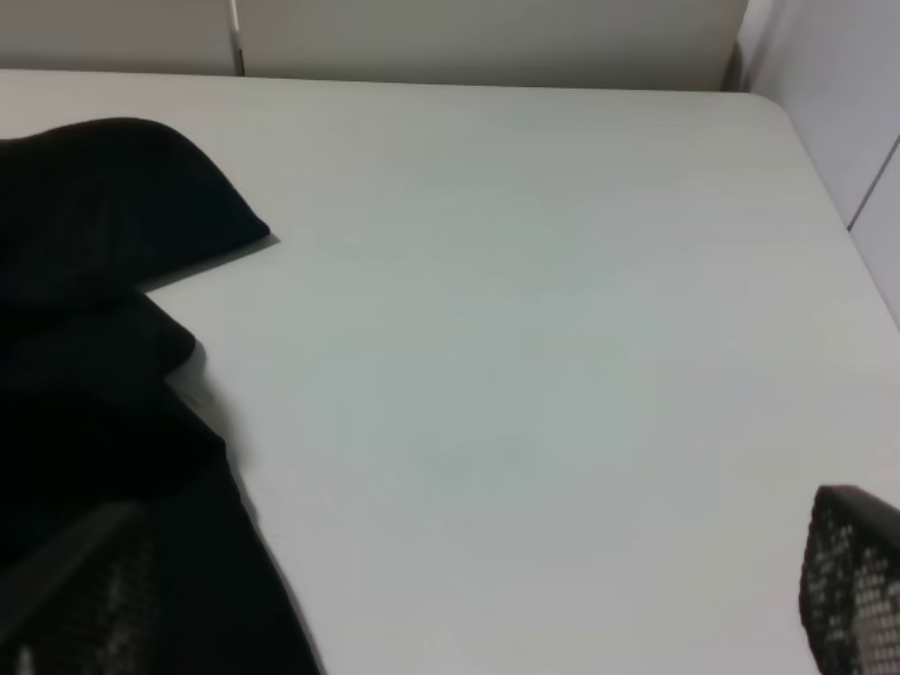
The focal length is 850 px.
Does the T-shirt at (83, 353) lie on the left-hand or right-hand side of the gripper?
left

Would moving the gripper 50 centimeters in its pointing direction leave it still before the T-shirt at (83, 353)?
no

